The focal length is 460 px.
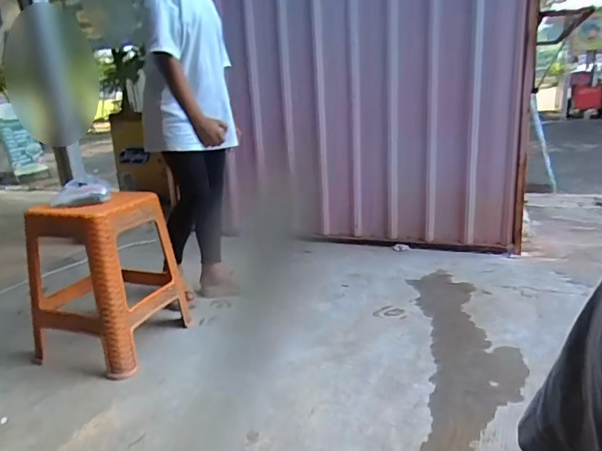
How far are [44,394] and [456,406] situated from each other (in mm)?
1028

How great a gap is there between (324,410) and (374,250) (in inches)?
44.83

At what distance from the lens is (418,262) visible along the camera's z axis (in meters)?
2.019

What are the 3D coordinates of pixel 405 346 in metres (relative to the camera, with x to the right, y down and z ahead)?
(0.299, 0.345, 1.311)

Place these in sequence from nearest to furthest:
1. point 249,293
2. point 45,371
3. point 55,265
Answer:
point 45,371
point 249,293
point 55,265

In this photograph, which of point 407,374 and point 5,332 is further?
point 5,332

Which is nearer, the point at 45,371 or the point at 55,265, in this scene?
the point at 45,371

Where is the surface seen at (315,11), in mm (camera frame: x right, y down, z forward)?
(53, -802, 1722)

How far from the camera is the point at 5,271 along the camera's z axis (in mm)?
2294

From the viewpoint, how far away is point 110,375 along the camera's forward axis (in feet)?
4.060

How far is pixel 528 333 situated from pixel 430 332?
10.78 inches

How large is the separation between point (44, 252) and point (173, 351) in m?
1.009

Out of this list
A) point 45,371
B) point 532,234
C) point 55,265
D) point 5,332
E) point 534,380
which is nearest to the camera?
point 534,380

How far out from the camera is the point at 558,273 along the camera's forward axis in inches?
69.55

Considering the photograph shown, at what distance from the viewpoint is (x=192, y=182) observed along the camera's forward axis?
179.4 centimetres

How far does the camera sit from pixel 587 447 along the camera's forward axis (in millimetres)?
244

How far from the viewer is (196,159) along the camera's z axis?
172.5 cm

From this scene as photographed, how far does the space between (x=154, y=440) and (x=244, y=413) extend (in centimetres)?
21.3

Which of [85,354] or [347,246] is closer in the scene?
[85,354]

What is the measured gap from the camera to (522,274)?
5.785 ft

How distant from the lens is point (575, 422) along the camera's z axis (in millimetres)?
254

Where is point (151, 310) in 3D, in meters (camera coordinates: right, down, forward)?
(-0.423, 0.241, 1.301)

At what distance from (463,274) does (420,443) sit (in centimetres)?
93.3
